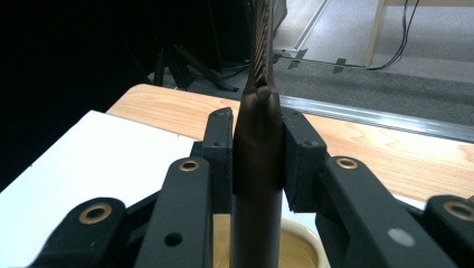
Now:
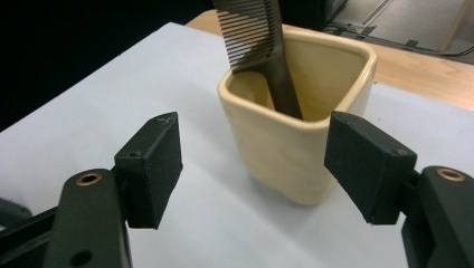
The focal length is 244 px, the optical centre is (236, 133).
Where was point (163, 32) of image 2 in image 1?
[84, 125]
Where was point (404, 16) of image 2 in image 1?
[328, 36]
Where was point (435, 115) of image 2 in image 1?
hidden
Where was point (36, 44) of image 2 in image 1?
out of view
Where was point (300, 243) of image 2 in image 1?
out of view
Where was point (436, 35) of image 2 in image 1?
[358, 51]
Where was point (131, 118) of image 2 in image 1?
out of view
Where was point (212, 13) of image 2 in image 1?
[140, 89]
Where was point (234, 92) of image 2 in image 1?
out of view
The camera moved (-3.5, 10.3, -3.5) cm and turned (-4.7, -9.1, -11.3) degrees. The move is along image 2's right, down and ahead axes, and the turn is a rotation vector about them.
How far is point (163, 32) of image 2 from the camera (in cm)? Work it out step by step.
Match in image 1: (84, 125)
Lens distortion: small
Without the rotation = (84, 125) rotated by (4.7, 9.1, 11.3) degrees = (138, 82)
Parallax in y = 82 − 32 = 50 px
Pixels from centre = 82 − 133 = -51 px
Depth = (focal length × move down − pixels from centre × move ahead) ÷ parallax = (244 × 10.3 − (-51) × (-3.5)) ÷ 50 = (2513.2 − 178.5) ÷ 50 = 2334.7 ÷ 50 = 46.7 cm
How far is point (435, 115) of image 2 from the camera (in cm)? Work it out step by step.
Match in image 1: hidden, so can't triangulate
Depth ≈ 23.9 cm
